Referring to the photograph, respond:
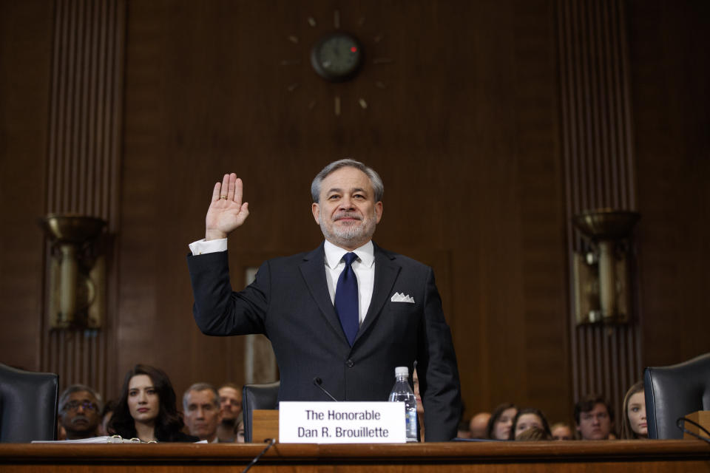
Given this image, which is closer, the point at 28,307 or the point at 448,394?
the point at 448,394

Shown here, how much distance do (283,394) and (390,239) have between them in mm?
4396

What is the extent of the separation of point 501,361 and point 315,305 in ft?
14.5

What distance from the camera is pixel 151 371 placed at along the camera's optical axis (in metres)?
4.56

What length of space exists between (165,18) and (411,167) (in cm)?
236

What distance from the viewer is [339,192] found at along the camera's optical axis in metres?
2.76

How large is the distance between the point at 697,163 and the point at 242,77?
146 inches

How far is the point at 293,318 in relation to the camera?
2.64m

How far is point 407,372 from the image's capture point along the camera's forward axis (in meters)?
2.35

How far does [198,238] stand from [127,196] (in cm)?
70

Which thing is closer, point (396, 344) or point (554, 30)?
point (396, 344)

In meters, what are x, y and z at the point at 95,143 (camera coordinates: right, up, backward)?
(-2.07, 0.75, -7.02)

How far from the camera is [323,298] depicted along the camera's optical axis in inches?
104

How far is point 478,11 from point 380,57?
35.3 inches

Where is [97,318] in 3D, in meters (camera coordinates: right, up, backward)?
(-1.96, -0.63, -6.70)

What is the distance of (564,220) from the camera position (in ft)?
22.9

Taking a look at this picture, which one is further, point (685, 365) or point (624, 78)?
point (624, 78)

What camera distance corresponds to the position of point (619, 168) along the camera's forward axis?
701cm

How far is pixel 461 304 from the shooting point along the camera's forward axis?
6.89 meters

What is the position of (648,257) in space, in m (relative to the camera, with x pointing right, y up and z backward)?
(2.31, -0.17, -6.93)

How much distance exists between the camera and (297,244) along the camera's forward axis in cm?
689
